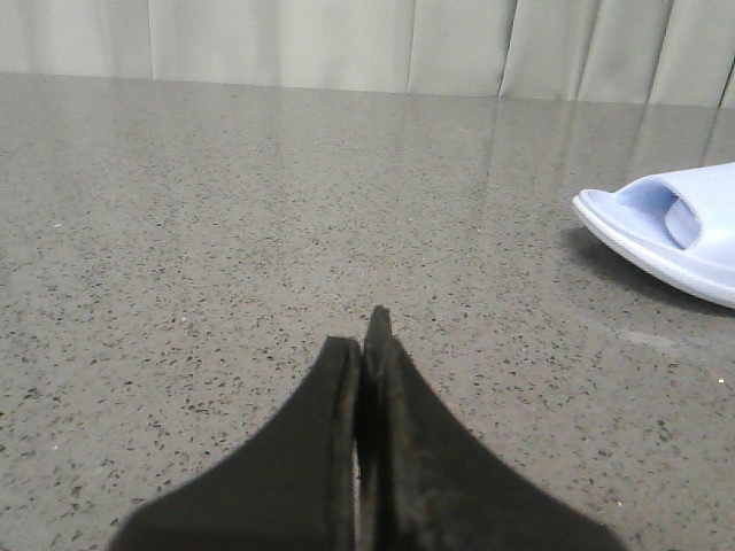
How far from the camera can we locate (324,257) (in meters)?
0.317

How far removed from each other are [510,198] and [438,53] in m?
0.357

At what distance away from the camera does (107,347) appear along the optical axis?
23.8 cm

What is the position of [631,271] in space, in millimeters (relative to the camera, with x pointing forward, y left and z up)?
(319, -148, -12)

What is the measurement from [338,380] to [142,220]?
29.1 cm

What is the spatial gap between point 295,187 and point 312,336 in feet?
0.595

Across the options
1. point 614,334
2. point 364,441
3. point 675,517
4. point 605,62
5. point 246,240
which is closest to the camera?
point 364,441

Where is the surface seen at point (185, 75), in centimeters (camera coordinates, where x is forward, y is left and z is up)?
(70.4, 22.7, 21.7)

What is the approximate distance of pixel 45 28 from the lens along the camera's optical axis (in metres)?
0.675

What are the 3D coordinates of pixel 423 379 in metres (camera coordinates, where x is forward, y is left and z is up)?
(0.095, -0.009, -0.022)

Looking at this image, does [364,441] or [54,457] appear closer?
[364,441]

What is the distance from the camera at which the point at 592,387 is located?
231 millimetres

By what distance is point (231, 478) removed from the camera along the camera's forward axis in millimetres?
64

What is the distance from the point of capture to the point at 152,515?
2.12 inches

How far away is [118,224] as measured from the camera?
342 mm

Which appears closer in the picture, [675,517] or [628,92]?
[675,517]

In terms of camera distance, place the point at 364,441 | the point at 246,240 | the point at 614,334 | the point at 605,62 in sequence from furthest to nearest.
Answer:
the point at 605,62
the point at 246,240
the point at 614,334
the point at 364,441

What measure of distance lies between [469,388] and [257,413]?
0.083 meters

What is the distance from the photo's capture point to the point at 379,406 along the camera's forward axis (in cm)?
9.5

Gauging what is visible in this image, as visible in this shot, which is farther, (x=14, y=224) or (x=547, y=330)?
(x=14, y=224)

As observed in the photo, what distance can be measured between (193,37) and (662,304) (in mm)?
605

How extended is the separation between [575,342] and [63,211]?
1.012ft

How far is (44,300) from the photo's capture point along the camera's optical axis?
26.7 centimetres
